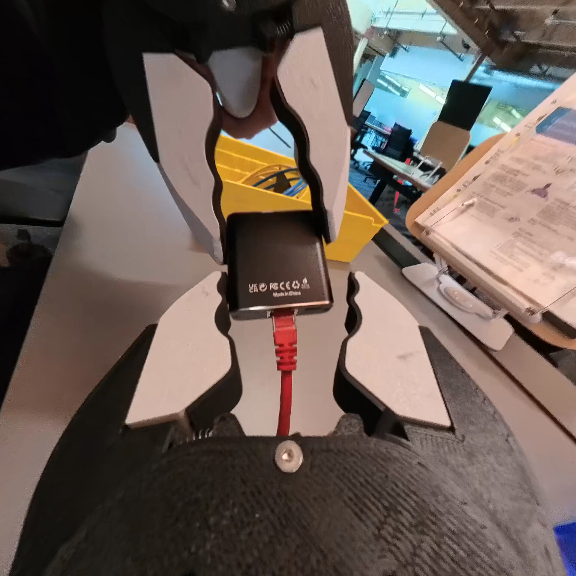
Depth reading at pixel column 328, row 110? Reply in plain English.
113 mm from the camera.
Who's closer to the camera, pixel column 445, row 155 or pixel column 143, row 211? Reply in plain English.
Going with pixel column 143, row 211.
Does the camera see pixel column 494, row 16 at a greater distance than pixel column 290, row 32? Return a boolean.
True
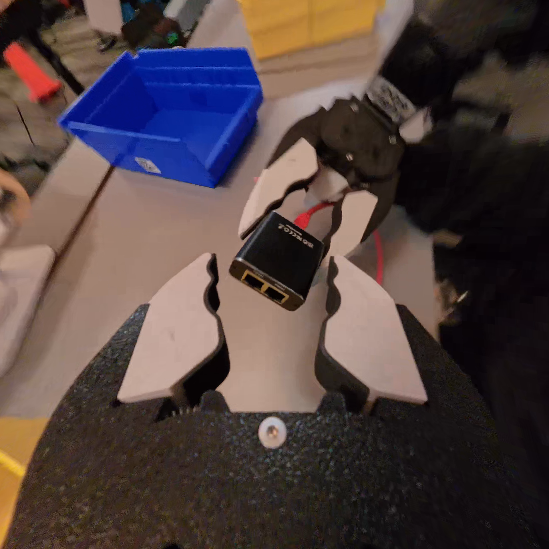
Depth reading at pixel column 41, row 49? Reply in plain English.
1556 mm from the camera.
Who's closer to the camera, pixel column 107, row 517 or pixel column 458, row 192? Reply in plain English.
Going with pixel column 107, row 517.
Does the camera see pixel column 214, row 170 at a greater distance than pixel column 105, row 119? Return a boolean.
False
